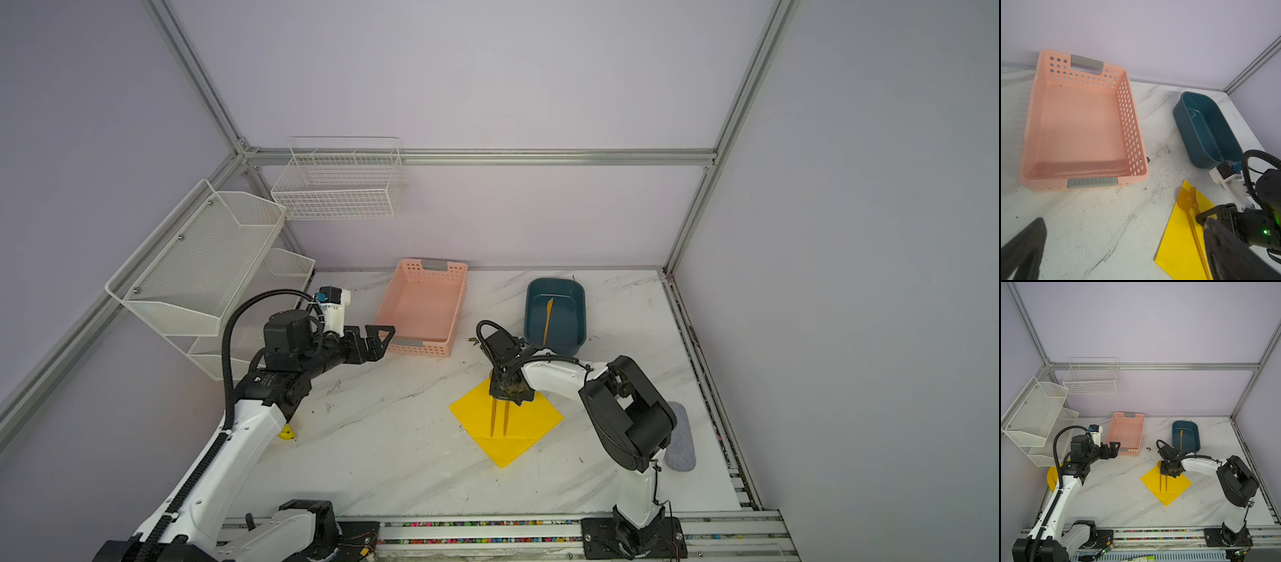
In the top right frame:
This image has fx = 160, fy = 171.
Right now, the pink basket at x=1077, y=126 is 32.0 cm from the gripper tips.
